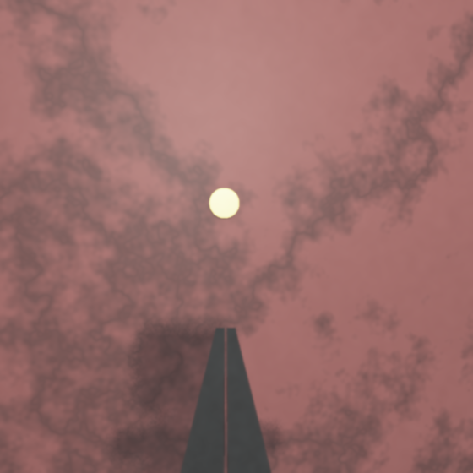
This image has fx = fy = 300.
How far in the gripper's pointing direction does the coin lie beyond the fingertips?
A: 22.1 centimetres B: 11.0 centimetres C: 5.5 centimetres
B
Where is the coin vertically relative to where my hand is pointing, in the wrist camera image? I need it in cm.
up by 0.4 centimetres
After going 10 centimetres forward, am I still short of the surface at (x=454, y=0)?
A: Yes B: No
A
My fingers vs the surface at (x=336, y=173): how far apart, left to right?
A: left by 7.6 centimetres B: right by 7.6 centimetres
B
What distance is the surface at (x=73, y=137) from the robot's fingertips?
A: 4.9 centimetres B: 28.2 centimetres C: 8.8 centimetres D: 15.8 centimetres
D
